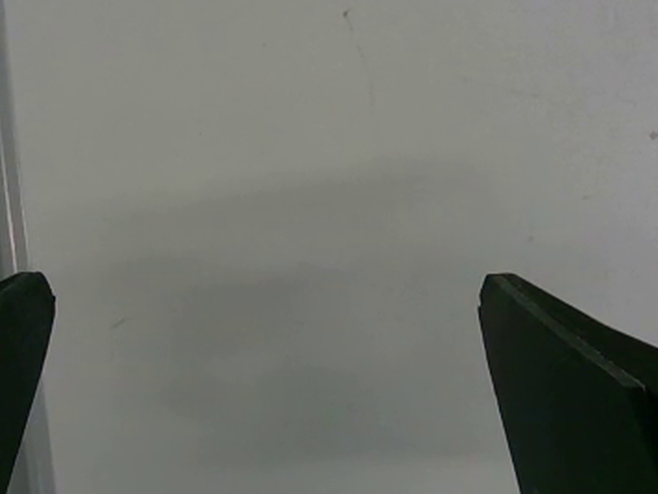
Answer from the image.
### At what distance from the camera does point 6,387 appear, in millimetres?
126 millimetres

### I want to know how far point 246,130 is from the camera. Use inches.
11.9 inches

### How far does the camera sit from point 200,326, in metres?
0.319 metres

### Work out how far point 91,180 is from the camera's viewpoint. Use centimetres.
33.2 centimetres

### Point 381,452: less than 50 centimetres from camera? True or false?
true

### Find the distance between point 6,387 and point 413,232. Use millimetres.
183 millimetres

